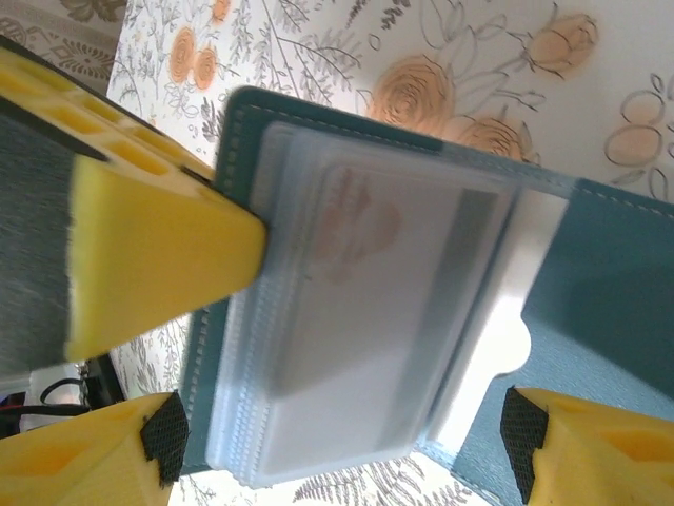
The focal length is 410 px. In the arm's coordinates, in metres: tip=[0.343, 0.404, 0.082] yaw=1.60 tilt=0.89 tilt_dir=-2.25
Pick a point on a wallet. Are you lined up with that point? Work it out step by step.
Wallet: at (438, 274)
Where the gripper would land if lowered straight down: (439, 378)
Gap right in the image ~ 0.010 m
Gap up in the image ~ 0.031 m
Image right, in the arm's axes = (cos(yaw), sin(yaw)) = (cos(1.60), sin(1.60)) = (-0.029, 1.000)
Image up, in the arm's axes = (-sin(yaw), cos(yaw)) = (-1.000, -0.029)
Move = gap right * image right + gap up * image up = 0.010 * (-0.029, 1.000) + 0.031 * (-1.000, -0.029) = (-0.031, 0.009) m
New position = tip + move = (0.343, 0.404) + (-0.031, 0.009) = (0.312, 0.413) m
Length of the move = sqrt((-0.031)**2 + 0.009**2) = 0.032 m
Lined up (within 0.02 m)? 0.032 >= 0.02, so no
